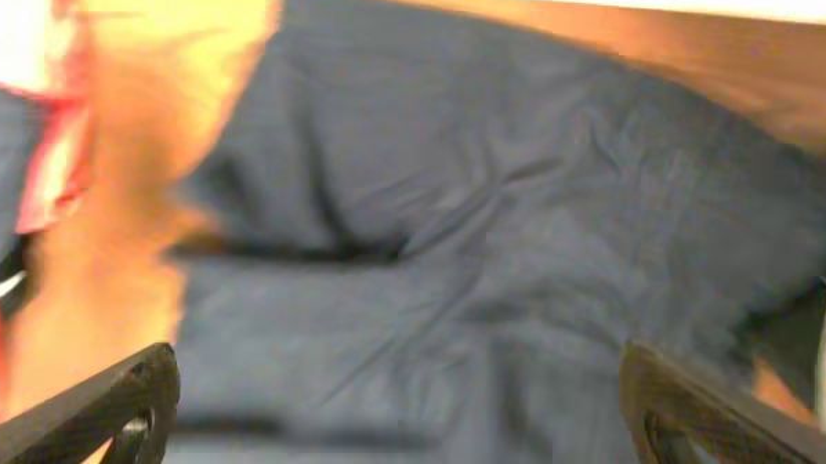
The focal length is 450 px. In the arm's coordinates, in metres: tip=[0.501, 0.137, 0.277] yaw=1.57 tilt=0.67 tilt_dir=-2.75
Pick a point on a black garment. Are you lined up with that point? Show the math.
Black garment: pixel (497, 207)
Going straight down, the gripper lands at: (496, 317)
Offset right in the picture ~ 0.005 m
Offset up in the picture ~ 0.090 m
Picture right, in the arm's axes = (cos(yaw), sin(yaw)) = (cos(1.57), sin(1.57)) = (0.001, 1.000)
Picture up, in the arm's axes = (-sin(yaw), cos(yaw)) = (-1.000, 0.001)
Move = offset right * picture right + offset up * picture up = 0.005 * (0.001, 1.000) + 0.090 * (-1.000, 0.001) = (-0.090, 0.005) m
Target = tip + move = (0.501, 0.137) + (-0.090, 0.005) = (0.411, 0.142) m
Length of the move = sqrt((-0.090)**2 + 0.005**2) = 0.090 m
Lined up (within 0.02 m)? 0.090 >= 0.02, so no
